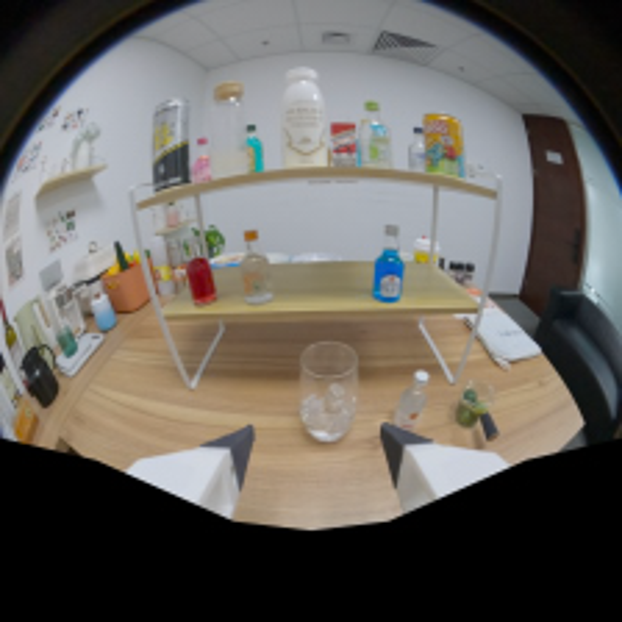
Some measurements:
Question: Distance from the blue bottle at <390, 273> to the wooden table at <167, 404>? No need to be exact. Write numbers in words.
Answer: forty-two centimetres

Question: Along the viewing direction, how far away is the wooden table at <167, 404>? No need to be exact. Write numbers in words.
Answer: thirty-five centimetres

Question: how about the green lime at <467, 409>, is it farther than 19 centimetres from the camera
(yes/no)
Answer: yes

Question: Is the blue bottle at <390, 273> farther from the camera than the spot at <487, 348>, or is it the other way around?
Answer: the spot at <487, 348>

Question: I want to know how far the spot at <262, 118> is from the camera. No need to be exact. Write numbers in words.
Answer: one hundred fifty-one centimetres

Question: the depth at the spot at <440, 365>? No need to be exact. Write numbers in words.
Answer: forty-two centimetres

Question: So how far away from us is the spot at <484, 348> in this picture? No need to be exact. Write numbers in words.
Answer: forty-four centimetres

